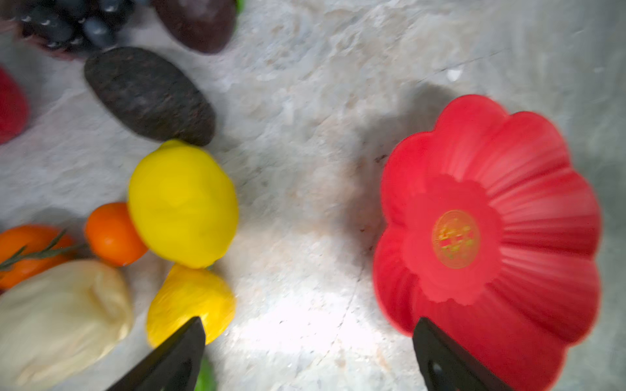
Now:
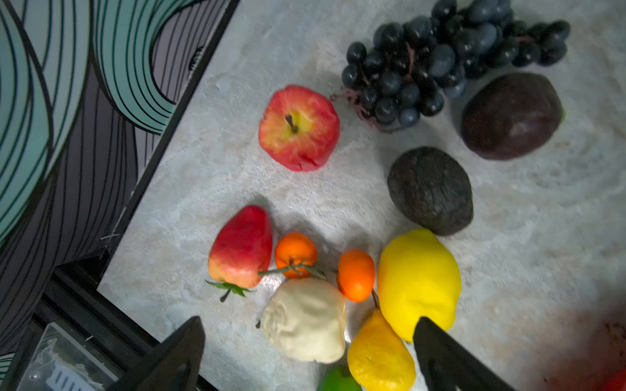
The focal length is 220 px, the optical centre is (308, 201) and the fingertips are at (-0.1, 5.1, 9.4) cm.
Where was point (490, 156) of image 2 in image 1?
[210, 49]
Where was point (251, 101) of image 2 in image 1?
out of view
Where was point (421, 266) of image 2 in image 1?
[155, 170]
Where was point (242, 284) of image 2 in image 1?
out of view
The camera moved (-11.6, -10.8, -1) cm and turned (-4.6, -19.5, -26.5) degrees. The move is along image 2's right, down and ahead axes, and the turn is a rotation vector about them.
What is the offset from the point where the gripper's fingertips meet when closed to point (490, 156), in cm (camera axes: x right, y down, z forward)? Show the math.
In image 1: (210, 49)
Lens distortion: small
Corrected for the turn = (210, 49) rotated by (4.6, 19.5, 26.5) degrees = (367, 16)
Shift in y = 16 - 156 = -140 px
Pixels from centre = 16 - 201 = -185 px
Depth = (focal length * move down - pixels from centre * move ahead) / shift = (220 * (-10.8) - (-185) * (-1)) / (-140) = (-2376 - 185) / (-140) = -2561 / (-140) = 18.3 cm
Right of the camera ~ 15.2 cm
Down from the camera ~ -3.5 cm
From the fingertips = (right, down, depth) - fingertips = (15.2, -3.5, 18.3) - (-0.1, 5.1, 9.4) = (15.3, -8.6, 8.9) cm
Is that point where the fingertips would close? no
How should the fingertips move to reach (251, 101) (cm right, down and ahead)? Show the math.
In image 1: out of view, so can't triangulate
Depth by eye ~ 24.0 cm
Right of the camera ~ -6.2 cm
Down from the camera ~ -10.2 cm
From the fingertips = (right, down, depth) - fingertips = (-6.2, -10.2, 24.0) - (-0.1, 5.1, 9.4) = (-6.1, -15.3, 14.6) cm
Is that point where the fingertips would close? no
